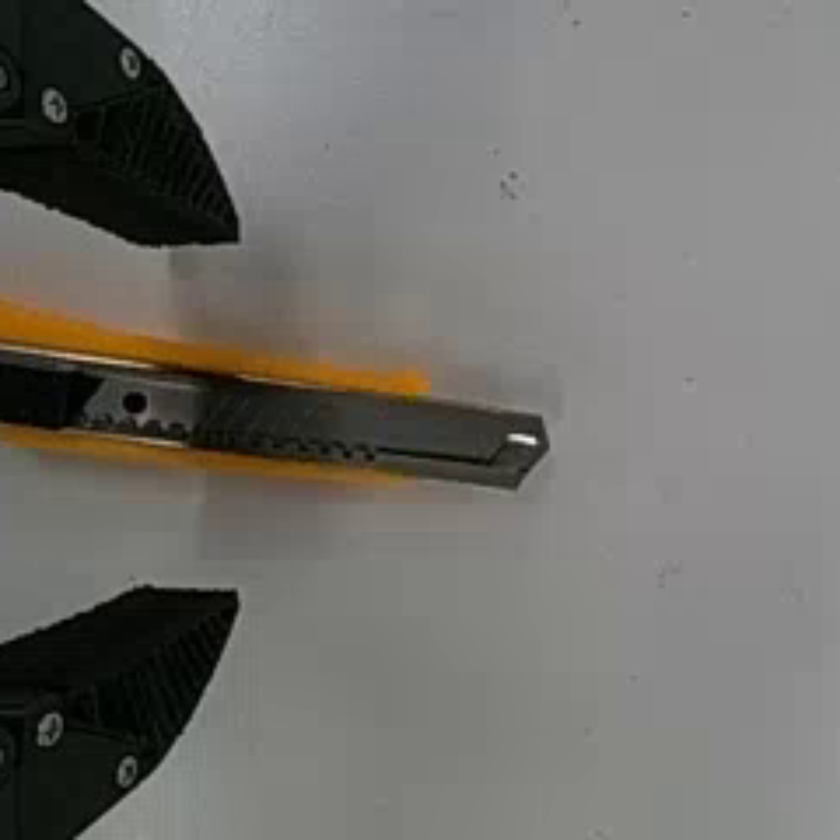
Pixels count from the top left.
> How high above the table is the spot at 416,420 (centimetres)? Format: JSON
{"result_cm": 1.5}
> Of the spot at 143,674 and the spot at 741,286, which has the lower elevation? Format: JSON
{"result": "spot at 741,286"}
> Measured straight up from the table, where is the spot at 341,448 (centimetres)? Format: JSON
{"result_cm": 1.6}
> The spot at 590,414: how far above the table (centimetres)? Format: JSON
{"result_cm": 0.0}
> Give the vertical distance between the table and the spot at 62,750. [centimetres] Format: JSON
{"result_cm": 7.8}
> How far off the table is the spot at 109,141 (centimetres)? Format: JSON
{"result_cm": 5.5}
